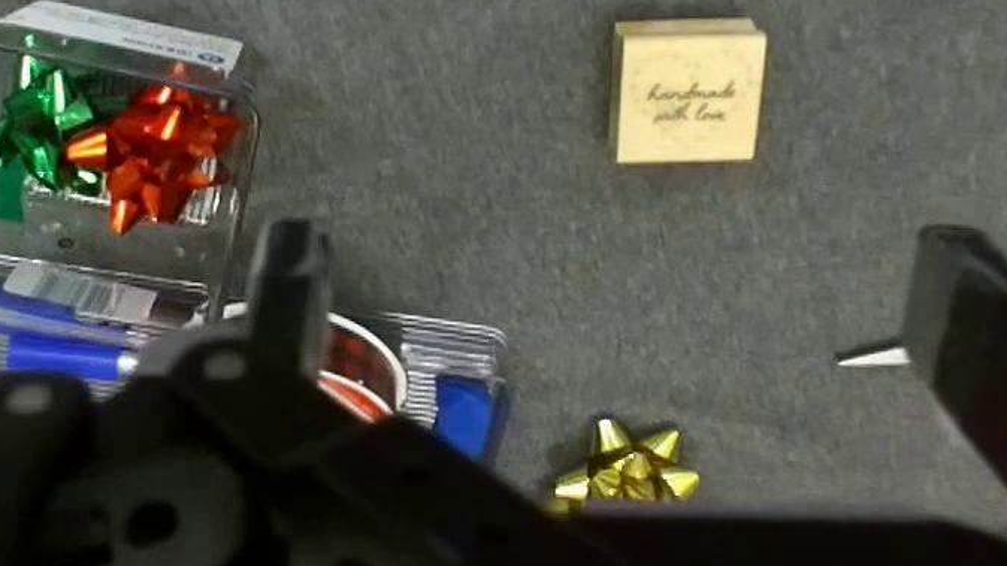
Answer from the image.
Input: Confirm or deny: the small tan box is wider than 0.08 metres.
Output: No.
Input: What's the distance to the small tan box from the camera position? A rough figure will do.
Output: 0.40 metres.
